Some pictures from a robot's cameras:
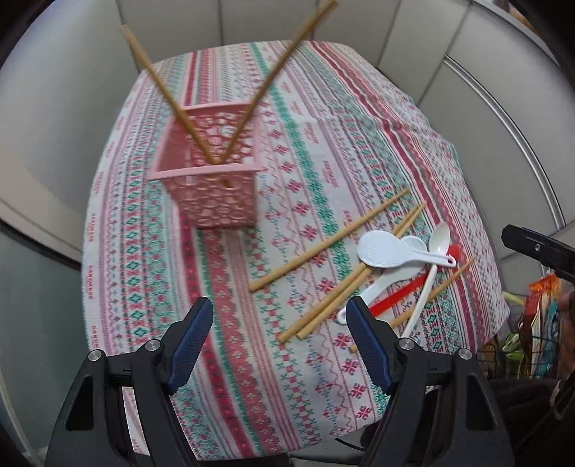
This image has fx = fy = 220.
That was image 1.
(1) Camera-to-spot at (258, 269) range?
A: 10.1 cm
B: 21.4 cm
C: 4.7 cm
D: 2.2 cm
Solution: B: 21.4 cm
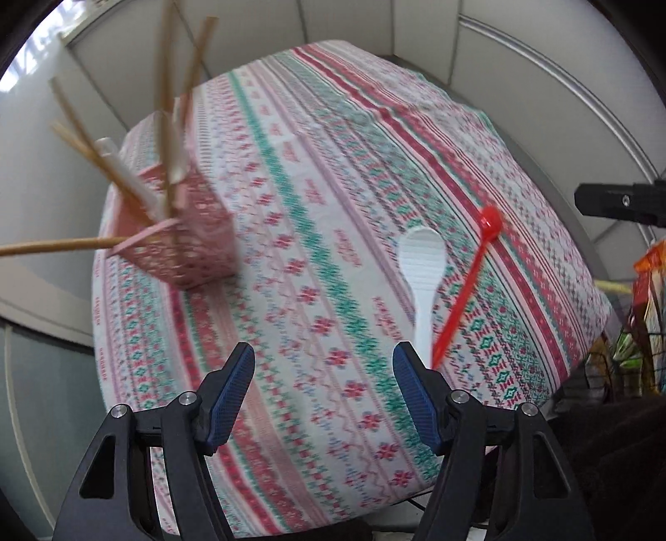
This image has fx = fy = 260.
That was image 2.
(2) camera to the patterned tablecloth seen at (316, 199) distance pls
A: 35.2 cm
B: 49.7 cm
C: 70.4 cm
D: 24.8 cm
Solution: D: 24.8 cm
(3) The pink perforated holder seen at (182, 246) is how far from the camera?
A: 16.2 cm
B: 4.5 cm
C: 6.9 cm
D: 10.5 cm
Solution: A: 16.2 cm
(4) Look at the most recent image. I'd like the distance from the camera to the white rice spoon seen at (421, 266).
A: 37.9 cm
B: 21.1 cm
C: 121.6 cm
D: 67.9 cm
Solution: B: 21.1 cm
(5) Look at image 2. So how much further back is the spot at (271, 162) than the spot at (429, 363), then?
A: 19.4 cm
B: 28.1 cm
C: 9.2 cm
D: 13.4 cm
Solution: C: 9.2 cm
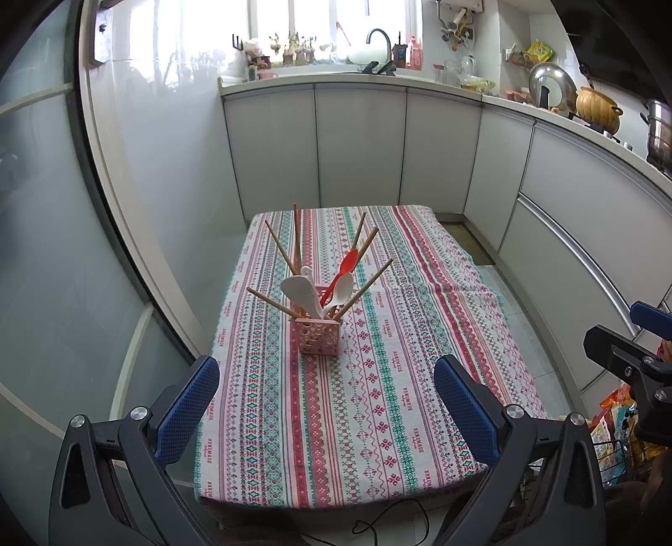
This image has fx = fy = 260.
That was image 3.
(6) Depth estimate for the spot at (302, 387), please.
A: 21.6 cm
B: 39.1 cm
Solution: B: 39.1 cm
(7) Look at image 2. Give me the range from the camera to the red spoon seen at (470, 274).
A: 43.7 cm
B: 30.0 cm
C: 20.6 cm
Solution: C: 20.6 cm
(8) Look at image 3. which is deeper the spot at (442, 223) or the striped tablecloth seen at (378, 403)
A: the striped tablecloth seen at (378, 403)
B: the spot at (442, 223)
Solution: B: the spot at (442, 223)
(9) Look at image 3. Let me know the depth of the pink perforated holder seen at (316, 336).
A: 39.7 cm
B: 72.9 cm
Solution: A: 39.7 cm
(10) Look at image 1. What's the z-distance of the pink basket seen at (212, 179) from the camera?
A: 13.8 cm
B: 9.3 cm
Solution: A: 13.8 cm
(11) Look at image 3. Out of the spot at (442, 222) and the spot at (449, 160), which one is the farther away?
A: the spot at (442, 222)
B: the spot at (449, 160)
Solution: A: the spot at (442, 222)
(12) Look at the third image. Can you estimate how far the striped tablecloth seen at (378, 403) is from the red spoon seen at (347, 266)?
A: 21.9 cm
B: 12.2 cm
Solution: A: 21.9 cm
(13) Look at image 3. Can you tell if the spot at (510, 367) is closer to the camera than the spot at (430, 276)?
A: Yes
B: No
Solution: A: Yes
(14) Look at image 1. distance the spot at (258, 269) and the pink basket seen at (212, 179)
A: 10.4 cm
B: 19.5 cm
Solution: A: 10.4 cm
